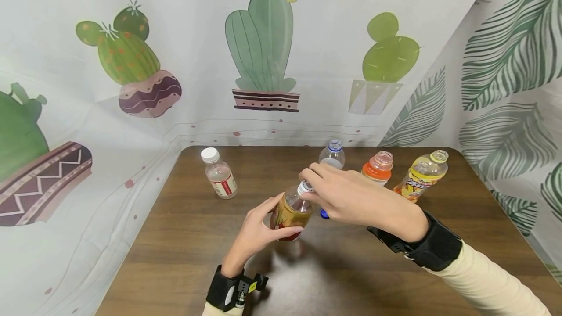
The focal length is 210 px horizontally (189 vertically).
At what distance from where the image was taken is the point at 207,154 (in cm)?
49.7

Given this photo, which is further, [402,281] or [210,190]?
[210,190]

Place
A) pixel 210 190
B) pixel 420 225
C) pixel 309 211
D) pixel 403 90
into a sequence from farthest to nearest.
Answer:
pixel 210 190
pixel 403 90
pixel 309 211
pixel 420 225

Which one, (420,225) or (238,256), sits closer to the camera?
(420,225)

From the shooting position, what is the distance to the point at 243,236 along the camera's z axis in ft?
1.230

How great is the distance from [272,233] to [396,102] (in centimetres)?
51.0

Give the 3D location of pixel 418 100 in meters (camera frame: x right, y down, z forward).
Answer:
(0.370, -0.178, 0.585)

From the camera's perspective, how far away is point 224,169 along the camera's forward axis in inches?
21.78

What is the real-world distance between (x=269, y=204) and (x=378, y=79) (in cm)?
43.4

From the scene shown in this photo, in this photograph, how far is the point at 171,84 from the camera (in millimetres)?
568

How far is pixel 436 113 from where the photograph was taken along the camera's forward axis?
2.059 ft

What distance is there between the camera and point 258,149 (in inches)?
30.19

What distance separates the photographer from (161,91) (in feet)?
1.829

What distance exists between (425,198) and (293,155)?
1.389 ft

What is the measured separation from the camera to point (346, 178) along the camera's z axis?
0.287 metres

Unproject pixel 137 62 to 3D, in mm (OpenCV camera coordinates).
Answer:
(-329, -238, 467)

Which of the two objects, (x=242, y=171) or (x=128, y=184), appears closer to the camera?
(x=128, y=184)

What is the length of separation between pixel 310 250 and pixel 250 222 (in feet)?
0.757

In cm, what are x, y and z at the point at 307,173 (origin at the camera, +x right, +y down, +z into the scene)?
(3.4, 2.5, 32.0)

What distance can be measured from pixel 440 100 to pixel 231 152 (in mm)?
675

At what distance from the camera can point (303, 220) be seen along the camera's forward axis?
382 millimetres

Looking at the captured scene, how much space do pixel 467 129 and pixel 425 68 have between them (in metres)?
0.293

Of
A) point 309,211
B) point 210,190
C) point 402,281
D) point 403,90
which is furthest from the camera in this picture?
point 210,190
